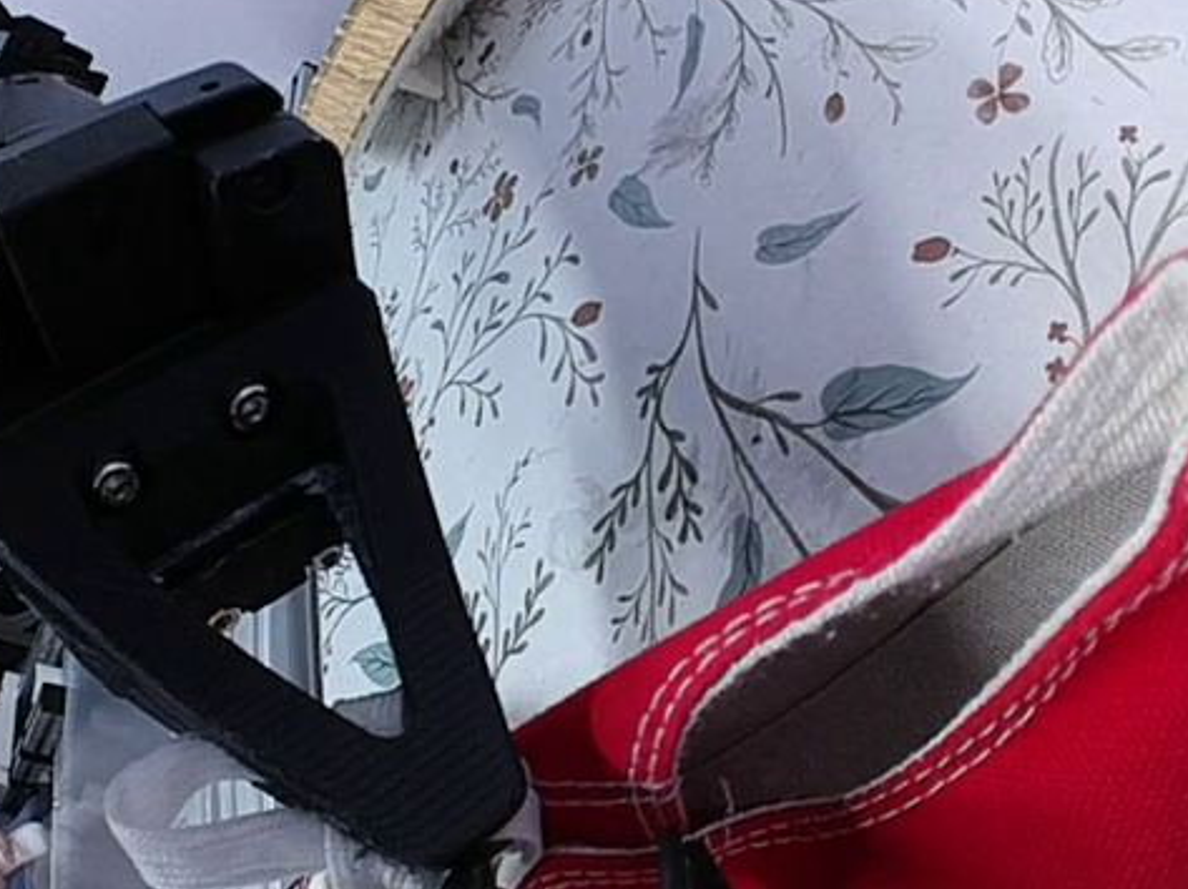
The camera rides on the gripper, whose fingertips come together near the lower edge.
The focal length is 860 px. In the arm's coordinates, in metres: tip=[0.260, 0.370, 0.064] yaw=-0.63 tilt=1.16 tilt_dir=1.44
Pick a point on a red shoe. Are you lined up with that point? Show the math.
Red shoe: at (1013, 754)
Going straight down, the gripper lands at: (614, 877)
Error right in the image ≈ 0.051 m
Error up in the image ≈ 0.008 m
Image right, in the arm's axes = (cos(yaw), sin(yaw)) = (cos(-0.63), sin(-0.63)) = (0.808, -0.589)
Image up, in the arm's axes = (-sin(yaw), cos(yaw)) = (0.589, 0.808)
Move = error right · image right + error up · image up = 0.051 · (0.808, -0.589) + 0.008 · (0.589, 0.808) = (0.046, -0.024) m
New position = tip + move = (0.260, 0.370) + (0.046, -0.024) = (0.306, 0.346) m
Distance to move = √(0.046² + (-0.024)²) = 0.052 m
Lined up (within 0.02 m)? 0.052 ≥ 0.02, so no
